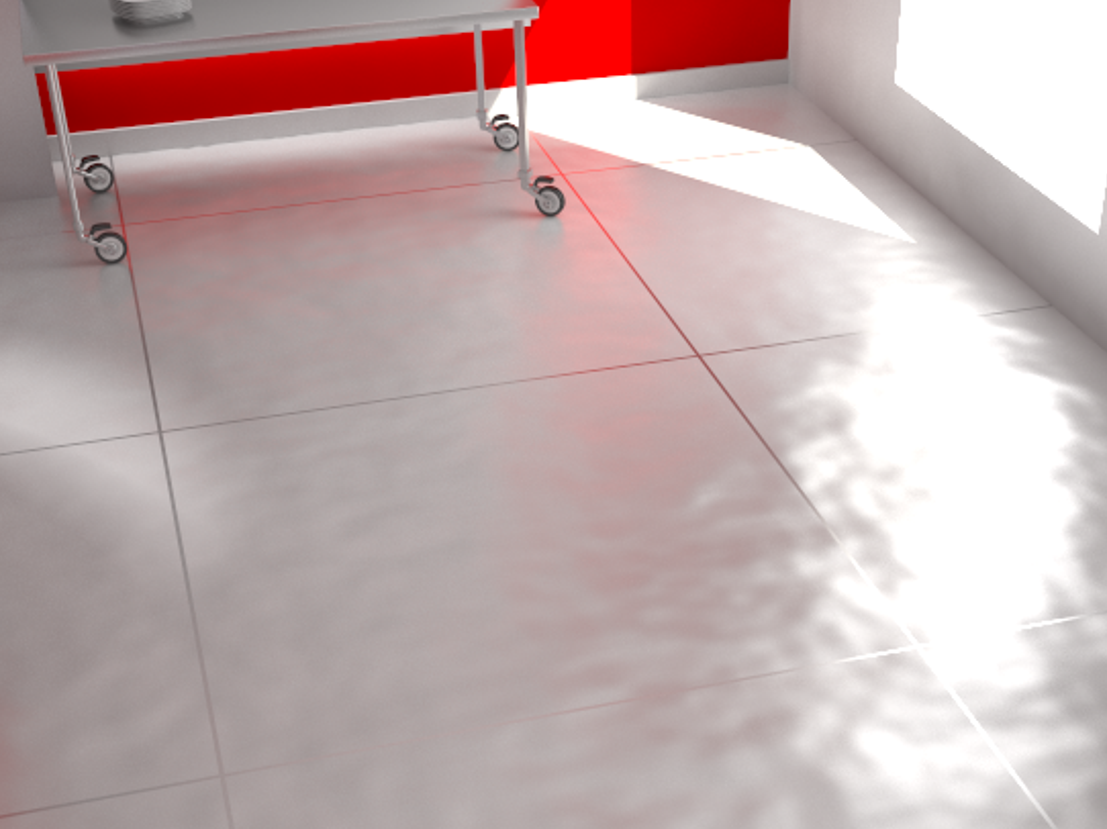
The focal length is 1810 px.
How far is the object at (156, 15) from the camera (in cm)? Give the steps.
Edges: (113, 21), (188, 5)
Actual span ≈ 23.5 cm
Apparent span = √((188 − 113)² + (21 − 5)²) = 77 px
Depth = focal length × actual span ÷ apparent span = 1810 × 23.5 ÷ 77 = 552.4 cm
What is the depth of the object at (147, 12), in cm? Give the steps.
Edges: (112, 15), (190, 11)
Actual span ≈ 24.1 cm
Apparent span = √((190 − 112)² + (15 − 11)²) = 78 px
Depth = focal length × actual span ÷ apparent span = 1810 × 24.1 ÷ 78 = 559.2 cm
